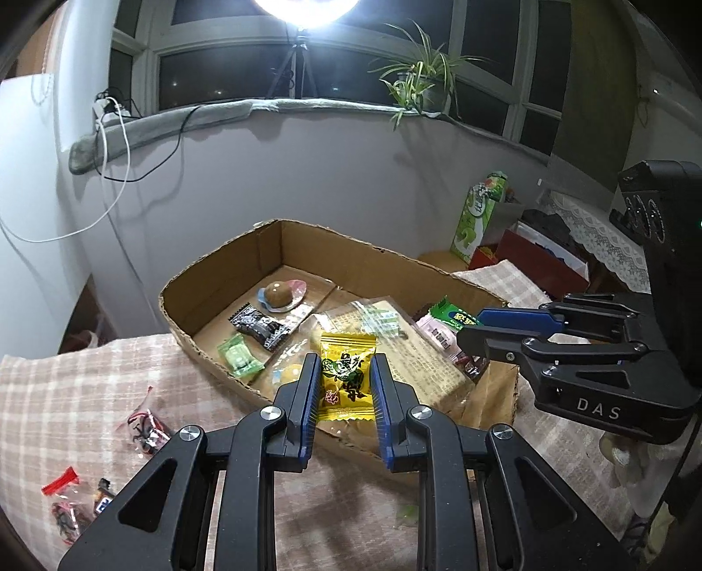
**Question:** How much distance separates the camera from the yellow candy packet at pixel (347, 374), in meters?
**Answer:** 0.113 meters or so.

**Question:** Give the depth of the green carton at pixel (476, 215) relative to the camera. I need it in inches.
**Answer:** Close to 29.5 inches.

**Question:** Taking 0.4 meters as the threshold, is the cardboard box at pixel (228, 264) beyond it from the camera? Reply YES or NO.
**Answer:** NO.

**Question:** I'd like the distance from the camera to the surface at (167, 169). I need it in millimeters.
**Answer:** It's about 413 millimeters away.

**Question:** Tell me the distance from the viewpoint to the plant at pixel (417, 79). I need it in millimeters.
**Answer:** Its depth is about 441 millimeters.

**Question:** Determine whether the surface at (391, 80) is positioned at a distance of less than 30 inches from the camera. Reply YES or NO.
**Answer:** YES.

